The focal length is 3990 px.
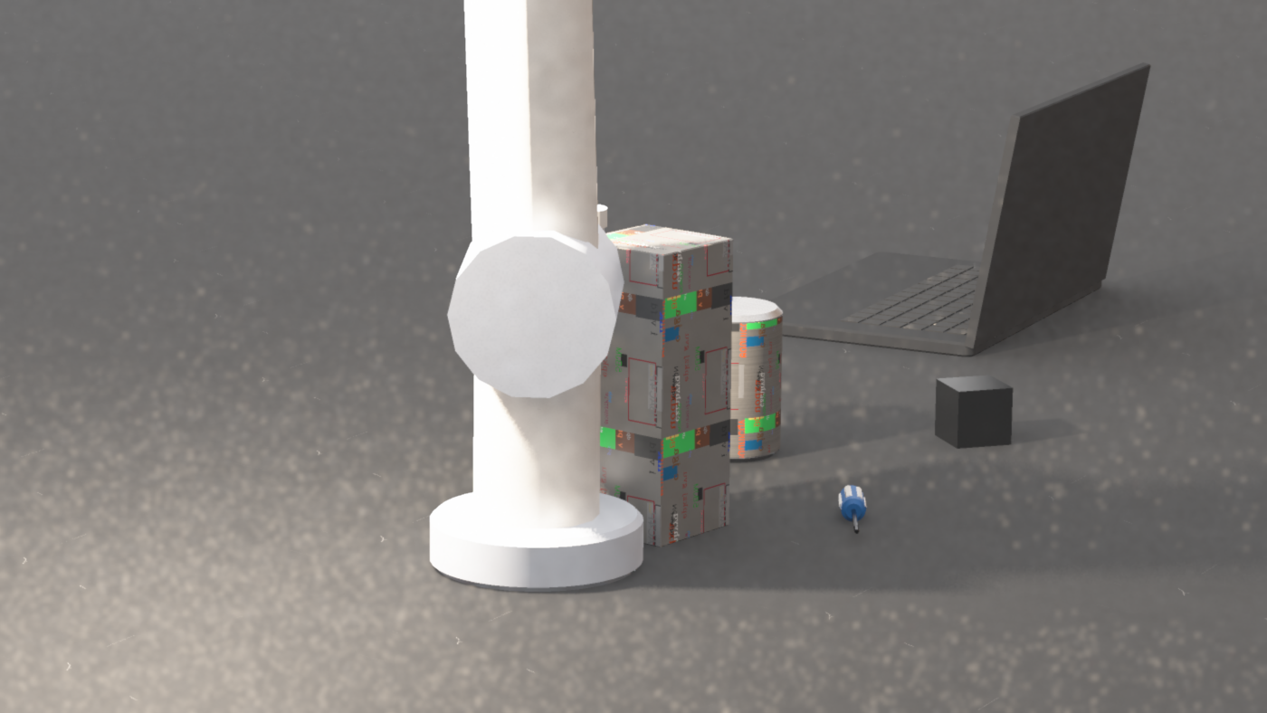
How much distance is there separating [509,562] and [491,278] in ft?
0.609

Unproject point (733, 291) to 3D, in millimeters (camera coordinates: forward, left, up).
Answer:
(3505, -88, 57)

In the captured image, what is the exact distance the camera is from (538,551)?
8.452 feet

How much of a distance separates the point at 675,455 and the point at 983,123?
1.762 m

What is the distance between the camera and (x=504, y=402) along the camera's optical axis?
2590mm

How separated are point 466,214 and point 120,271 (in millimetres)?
411

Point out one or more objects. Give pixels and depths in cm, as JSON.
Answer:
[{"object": "box", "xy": [670, 383], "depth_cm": 267.3}, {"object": "cube", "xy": [974, 412], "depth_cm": 296.3}]

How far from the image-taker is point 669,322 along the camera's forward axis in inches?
104.83

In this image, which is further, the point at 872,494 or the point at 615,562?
the point at 872,494

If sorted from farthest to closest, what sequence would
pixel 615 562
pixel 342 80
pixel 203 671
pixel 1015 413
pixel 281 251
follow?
pixel 342 80, pixel 281 251, pixel 1015 413, pixel 615 562, pixel 203 671

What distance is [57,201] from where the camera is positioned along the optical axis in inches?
153.08

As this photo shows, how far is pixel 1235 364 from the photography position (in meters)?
3.247

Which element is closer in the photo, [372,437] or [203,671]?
[203,671]

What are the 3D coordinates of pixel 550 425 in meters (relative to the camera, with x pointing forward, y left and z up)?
(2.589, 0.054, -0.045)

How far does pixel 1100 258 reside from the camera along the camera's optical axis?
3503 millimetres

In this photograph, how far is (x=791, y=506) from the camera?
280.0 cm

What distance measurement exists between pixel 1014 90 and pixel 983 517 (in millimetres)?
1889

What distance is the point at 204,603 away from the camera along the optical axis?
2.554 meters
